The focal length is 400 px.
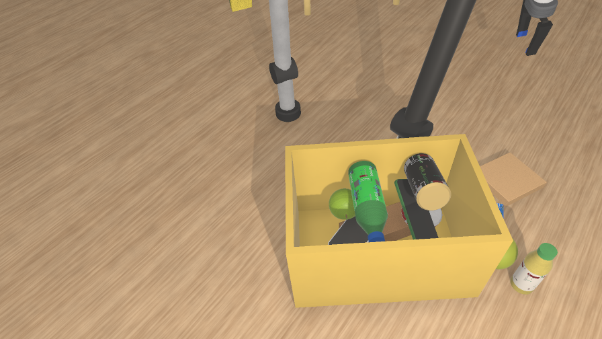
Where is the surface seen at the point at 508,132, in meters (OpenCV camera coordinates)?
(0.595, -0.105, 1.138)

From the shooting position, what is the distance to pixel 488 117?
1.186m

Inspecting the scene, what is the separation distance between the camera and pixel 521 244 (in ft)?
2.954

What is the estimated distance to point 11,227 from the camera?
1023 mm

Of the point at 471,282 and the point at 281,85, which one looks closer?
the point at 471,282

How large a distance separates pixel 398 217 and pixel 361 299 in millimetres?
209

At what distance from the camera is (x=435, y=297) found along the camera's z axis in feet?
2.692

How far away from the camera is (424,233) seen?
828mm

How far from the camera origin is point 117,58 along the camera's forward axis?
1.537 metres

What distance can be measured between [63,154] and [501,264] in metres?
1.212

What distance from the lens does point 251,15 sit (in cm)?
170.1

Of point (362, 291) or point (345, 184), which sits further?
point (345, 184)

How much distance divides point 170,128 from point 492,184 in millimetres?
934

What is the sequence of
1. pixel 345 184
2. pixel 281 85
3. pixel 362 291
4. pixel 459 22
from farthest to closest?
1. pixel 281 85
2. pixel 345 184
3. pixel 362 291
4. pixel 459 22

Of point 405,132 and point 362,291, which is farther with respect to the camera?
point 405,132

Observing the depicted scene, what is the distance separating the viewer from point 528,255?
30.35 inches

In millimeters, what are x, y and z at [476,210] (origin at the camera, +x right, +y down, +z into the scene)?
(340, 80, 770)

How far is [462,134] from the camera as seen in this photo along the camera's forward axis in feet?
2.739

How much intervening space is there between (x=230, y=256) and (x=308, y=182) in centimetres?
24.9

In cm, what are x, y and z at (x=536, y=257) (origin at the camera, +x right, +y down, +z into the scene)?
(44.4, 16.7, 75.0)

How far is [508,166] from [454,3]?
497 millimetres

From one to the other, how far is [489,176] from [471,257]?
38.2 cm

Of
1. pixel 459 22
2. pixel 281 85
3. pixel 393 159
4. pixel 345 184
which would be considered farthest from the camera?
pixel 281 85
